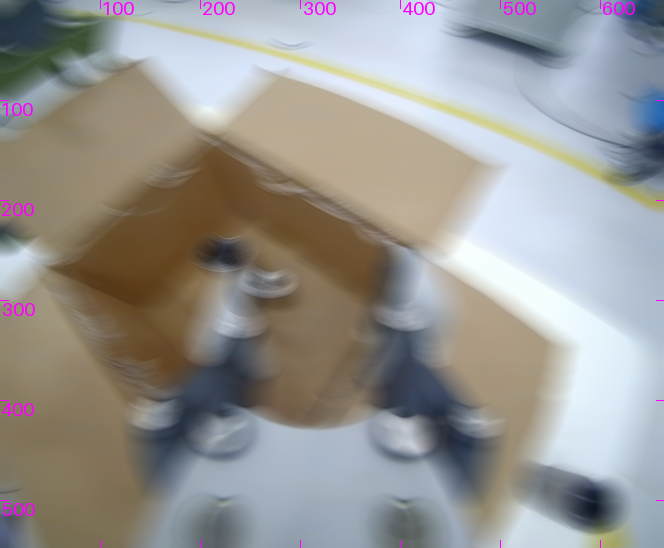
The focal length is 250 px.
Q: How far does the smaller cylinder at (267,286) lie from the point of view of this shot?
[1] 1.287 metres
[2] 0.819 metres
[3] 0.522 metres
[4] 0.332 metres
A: 4
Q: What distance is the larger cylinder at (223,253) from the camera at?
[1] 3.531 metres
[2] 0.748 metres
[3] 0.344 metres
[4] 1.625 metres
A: 3
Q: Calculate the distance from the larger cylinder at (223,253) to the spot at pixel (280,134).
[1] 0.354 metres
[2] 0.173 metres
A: 2
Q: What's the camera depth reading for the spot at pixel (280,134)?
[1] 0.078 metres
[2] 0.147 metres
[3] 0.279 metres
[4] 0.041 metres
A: 3
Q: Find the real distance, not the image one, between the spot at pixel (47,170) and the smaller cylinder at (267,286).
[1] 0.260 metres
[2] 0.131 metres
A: 1
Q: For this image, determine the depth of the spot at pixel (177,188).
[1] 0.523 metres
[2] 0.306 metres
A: 2
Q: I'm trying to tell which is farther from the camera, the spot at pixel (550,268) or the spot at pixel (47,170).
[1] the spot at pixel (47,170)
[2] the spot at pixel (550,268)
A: 2
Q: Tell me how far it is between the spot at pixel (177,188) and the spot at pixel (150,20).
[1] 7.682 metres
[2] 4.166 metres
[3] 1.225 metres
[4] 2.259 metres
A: 2
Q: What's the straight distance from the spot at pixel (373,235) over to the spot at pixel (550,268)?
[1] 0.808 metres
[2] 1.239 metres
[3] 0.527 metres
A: 2
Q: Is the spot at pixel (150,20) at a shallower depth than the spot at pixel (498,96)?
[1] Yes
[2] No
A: 2
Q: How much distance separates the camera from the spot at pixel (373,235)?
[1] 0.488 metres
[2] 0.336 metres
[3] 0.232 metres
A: 3
